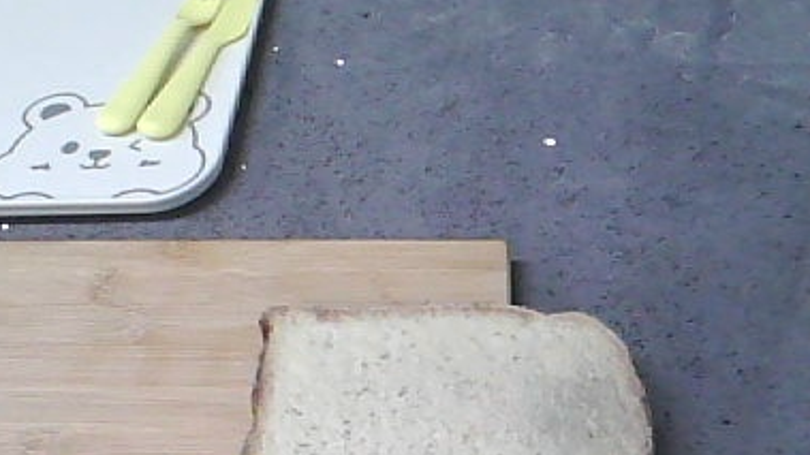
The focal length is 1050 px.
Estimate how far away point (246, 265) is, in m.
0.45
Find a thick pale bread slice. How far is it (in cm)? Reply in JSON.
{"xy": [445, 443], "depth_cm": 35.7}
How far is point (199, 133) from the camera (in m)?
0.55
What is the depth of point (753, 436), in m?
0.38
